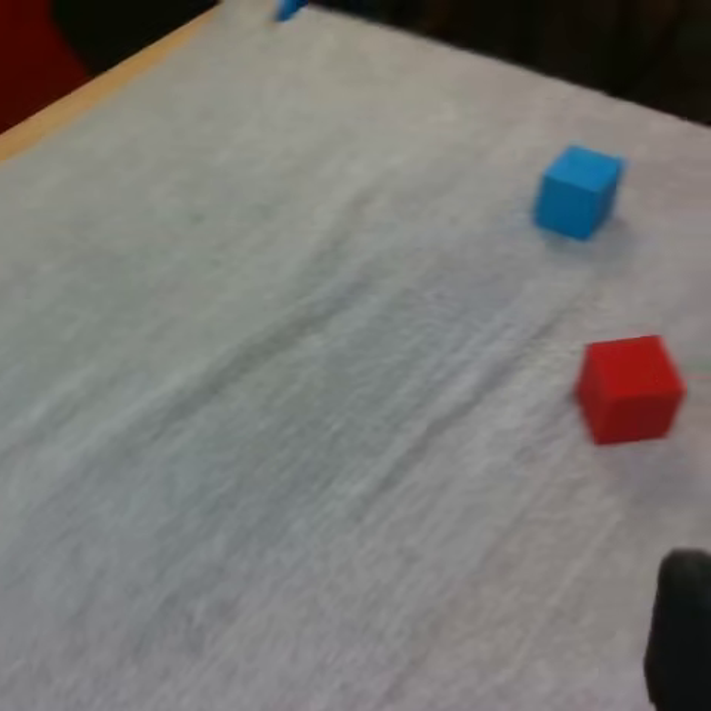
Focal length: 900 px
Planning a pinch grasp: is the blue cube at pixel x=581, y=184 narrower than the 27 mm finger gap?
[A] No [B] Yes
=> [A]
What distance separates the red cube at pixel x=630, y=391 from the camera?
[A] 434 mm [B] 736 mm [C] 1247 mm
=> [A]
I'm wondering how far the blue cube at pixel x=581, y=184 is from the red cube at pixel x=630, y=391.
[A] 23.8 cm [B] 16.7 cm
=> [B]
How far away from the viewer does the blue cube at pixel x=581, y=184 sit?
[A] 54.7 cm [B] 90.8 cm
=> [A]
